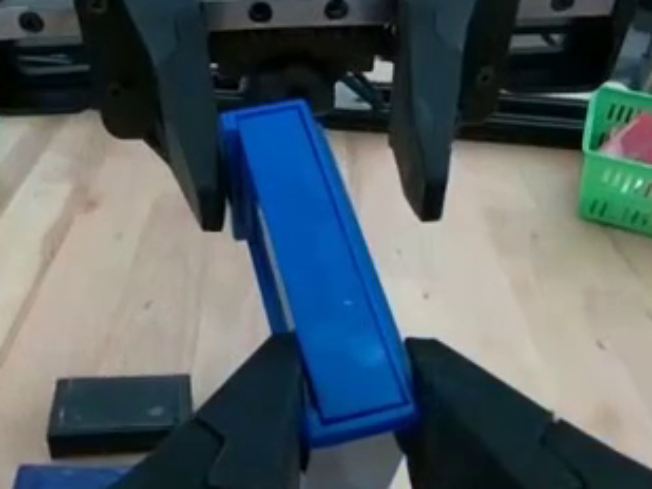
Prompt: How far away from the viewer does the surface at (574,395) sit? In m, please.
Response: 0.359 meters.

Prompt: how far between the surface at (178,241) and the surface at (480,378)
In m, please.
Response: 0.362 meters.

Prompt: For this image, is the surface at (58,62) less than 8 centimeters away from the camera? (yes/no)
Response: No.

